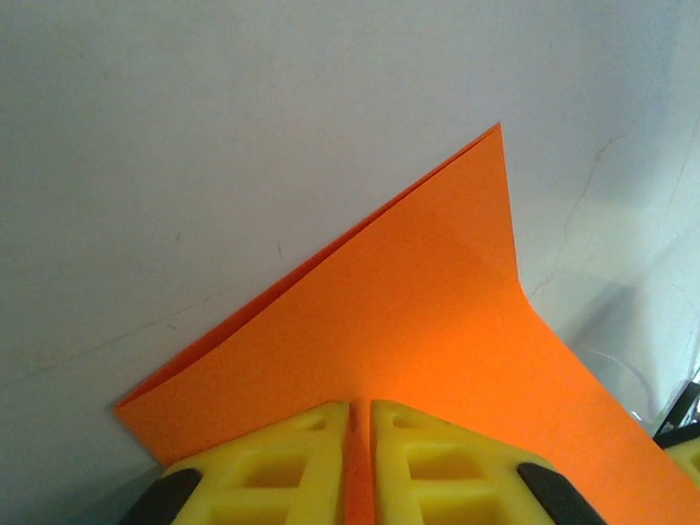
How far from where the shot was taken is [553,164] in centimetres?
12.6

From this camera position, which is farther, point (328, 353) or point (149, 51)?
point (328, 353)

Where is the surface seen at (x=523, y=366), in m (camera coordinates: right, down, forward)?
(0.054, 0.033, 0.134)

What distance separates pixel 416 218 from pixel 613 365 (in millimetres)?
189

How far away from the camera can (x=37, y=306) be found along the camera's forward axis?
0.052 m

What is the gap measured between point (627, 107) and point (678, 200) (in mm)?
106

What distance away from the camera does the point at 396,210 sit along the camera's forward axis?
0.291ft

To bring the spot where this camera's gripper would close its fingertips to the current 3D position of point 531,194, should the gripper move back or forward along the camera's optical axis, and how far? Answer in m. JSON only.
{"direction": "forward", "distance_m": 0.028}

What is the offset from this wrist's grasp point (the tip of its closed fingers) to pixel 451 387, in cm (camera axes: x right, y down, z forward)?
(2.6, -0.1, 2.4)

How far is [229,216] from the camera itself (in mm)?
65

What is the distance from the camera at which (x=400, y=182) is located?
0.087 m

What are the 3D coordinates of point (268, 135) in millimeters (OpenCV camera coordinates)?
(-13, -19, 66)

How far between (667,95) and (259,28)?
183 millimetres

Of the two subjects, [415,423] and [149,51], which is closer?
[149,51]

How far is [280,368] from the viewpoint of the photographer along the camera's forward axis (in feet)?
0.260

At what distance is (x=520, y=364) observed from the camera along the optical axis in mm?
133

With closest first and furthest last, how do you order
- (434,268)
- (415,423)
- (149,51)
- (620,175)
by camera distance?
(149,51), (415,423), (434,268), (620,175)

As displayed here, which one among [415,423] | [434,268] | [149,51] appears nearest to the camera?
[149,51]

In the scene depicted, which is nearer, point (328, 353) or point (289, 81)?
point (289, 81)

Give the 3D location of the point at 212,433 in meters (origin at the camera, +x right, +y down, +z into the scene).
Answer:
(-0.023, 0.029, 0.073)

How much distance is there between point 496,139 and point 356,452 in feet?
0.261

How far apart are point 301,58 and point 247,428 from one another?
63 millimetres

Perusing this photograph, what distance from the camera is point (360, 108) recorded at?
76 millimetres

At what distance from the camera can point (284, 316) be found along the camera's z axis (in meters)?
0.077

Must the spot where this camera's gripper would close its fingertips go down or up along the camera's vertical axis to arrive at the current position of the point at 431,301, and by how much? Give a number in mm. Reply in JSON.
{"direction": "up", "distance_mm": 25}

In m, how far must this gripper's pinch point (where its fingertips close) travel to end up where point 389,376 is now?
0.013

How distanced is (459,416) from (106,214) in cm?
10.4
